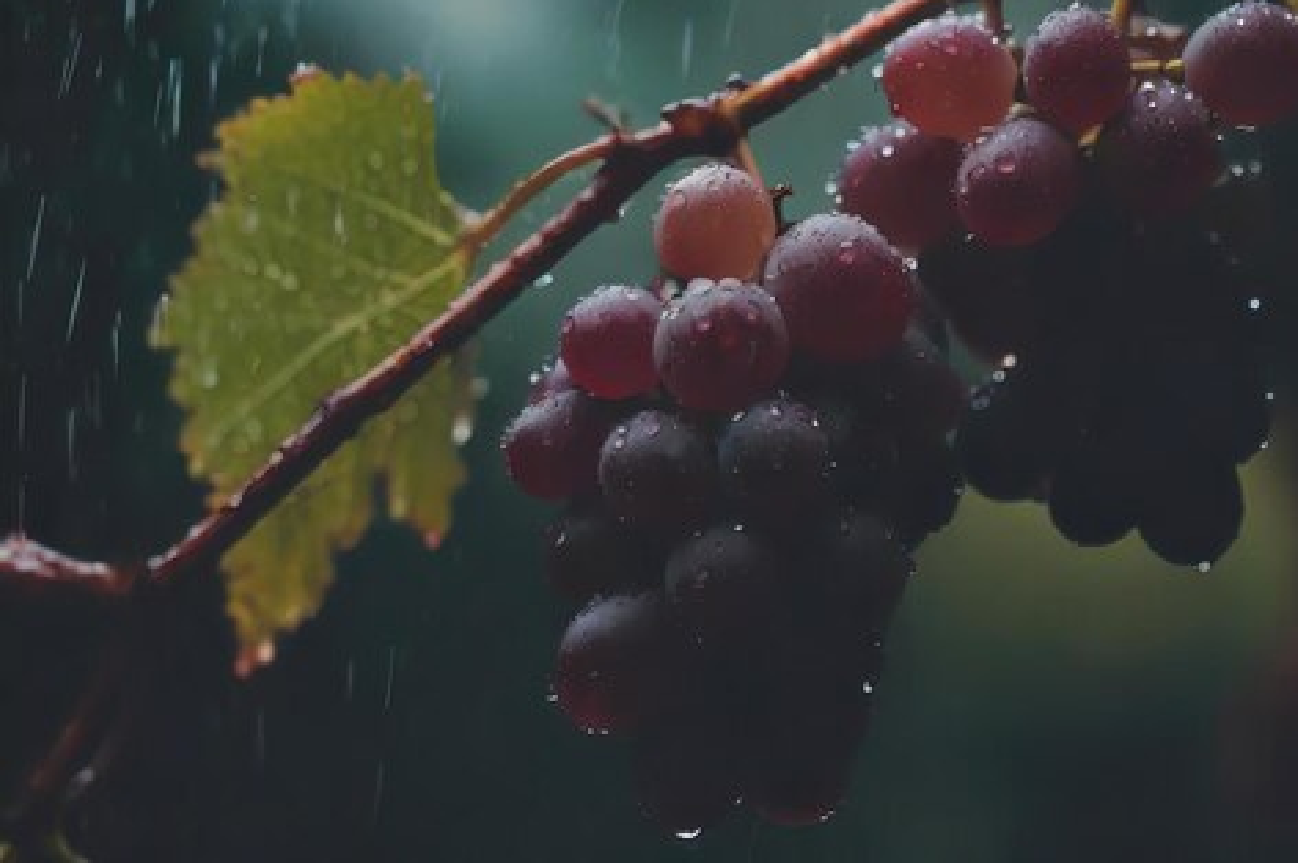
1. Work out how far the ripe grape near (840, 287) is from the camera's viewpoint.
A: 244 millimeters B: 365 millimeters
B
2. the grape leaf near (317, 325) vs the surface at (721, 267), which is further away
A: the grape leaf near (317, 325) B: the surface at (721, 267)
A
3. Are the camera and the small unripe grape near (950, 78) separated by more than 600 millimeters?
A: Yes B: No
B
4. At what distance from the camera does the grape cluster near (741, 496) appear?
A: 141 millimeters B: 226 millimeters C: 363 millimeters
C
